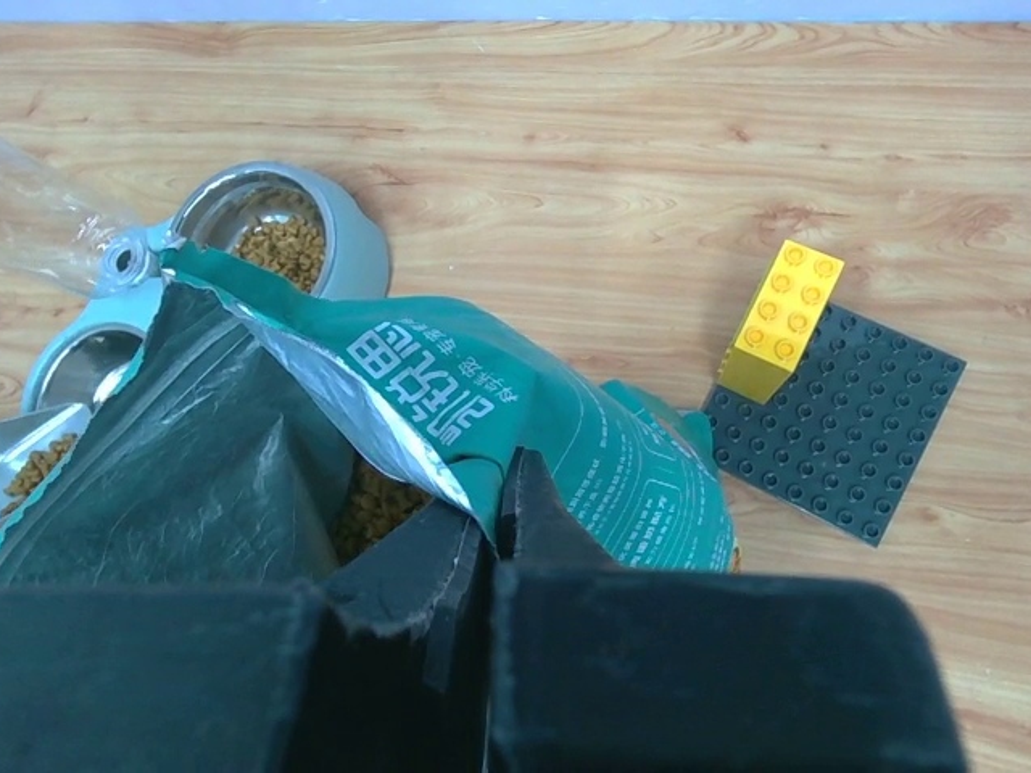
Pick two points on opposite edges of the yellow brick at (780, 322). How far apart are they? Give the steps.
Real span ≈ 3.3 cm
Endpoints: (749, 307), (810, 337)
Span in the image = √((810 - 749)² + (337 - 307)²) = 68 px
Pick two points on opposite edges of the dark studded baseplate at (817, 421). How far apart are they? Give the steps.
Real span ≈ 12.7 cm
Endpoints: (780, 498), (867, 319)
Span in the image = √((867 - 780)² + (498 - 319)²) = 199 px
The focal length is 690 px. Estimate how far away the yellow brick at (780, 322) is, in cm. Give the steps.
Depth = focal length × real span / span in the image = 690 × 3.3 / 68 = 33.5 cm
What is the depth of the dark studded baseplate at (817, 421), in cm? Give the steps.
Depth = focal length × real span / span in the image = 690 × 12.7 / 199 = 44.0 cm
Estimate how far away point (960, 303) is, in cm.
43.7
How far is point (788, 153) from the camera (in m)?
0.475
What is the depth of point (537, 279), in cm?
49.4
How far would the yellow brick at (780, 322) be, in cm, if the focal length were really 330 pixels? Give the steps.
Depth = focal length × real span / span in the image = 330 × 3.3 / 68 = 16.0 cm
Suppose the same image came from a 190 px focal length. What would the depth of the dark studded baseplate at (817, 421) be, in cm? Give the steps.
Depth = focal length × real span / span in the image = 190 × 12.7 / 199 = 12.1 cm
